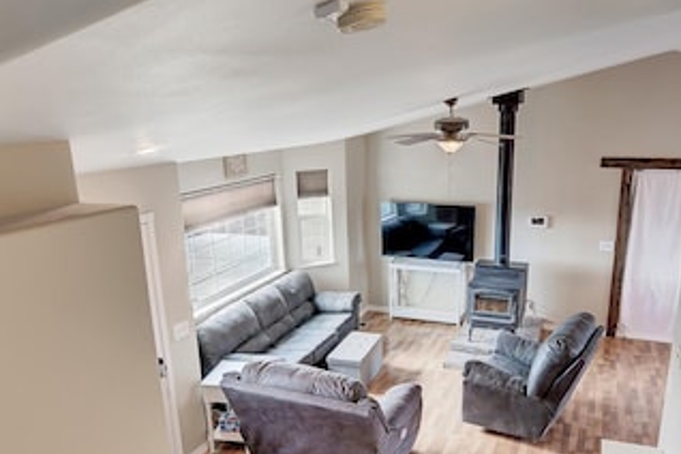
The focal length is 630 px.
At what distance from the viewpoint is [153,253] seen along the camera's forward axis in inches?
190

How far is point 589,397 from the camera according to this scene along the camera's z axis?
6.17 m

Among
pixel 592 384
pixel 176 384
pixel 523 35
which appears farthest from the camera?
pixel 592 384

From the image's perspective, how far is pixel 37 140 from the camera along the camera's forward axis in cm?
220

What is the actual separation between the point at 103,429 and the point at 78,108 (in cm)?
106

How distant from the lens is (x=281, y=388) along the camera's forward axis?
4.62 m

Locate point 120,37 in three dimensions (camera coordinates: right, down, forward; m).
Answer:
(-0.38, -0.32, 1.14)

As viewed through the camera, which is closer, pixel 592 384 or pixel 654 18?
pixel 654 18

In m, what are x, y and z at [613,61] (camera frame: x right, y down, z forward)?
(2.34, -1.38, 5.63)

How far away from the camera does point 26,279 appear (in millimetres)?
1774

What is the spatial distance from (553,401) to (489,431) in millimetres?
663

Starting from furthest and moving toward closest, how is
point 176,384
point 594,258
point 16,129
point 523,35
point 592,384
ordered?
point 594,258
point 592,384
point 176,384
point 523,35
point 16,129

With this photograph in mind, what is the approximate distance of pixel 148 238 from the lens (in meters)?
4.80

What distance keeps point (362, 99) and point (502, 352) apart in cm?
382

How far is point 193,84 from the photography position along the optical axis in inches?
72.9

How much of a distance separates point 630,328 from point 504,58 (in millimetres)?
5357

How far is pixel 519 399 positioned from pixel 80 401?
4201 millimetres

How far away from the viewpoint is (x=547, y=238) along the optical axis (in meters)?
7.79

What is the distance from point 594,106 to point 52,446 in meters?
6.91

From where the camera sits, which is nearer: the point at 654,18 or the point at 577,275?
the point at 654,18

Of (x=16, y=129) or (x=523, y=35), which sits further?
(x=523, y=35)

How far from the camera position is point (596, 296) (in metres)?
7.68

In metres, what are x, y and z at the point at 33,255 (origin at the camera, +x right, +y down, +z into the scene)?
(-0.88, 0.09, 1.80)
